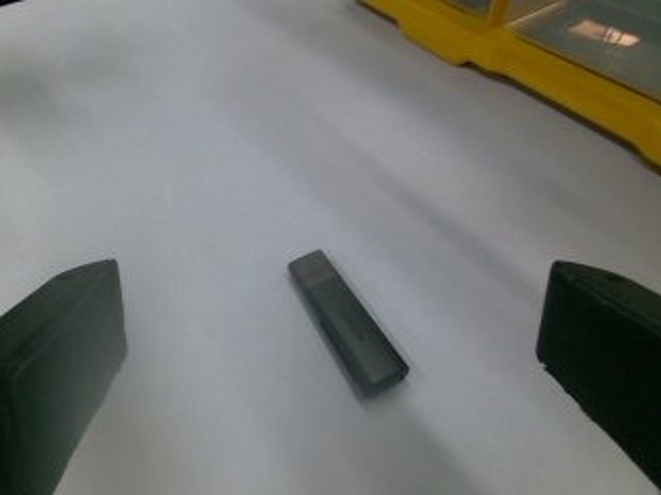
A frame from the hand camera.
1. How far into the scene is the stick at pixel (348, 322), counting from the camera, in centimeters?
16.4
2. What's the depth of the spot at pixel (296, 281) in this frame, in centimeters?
18.1
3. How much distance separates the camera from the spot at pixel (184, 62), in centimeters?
29.8
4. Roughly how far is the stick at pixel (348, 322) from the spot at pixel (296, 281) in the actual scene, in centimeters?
3.0
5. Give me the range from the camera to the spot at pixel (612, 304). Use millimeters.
80
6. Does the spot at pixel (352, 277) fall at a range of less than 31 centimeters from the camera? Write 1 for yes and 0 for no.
1
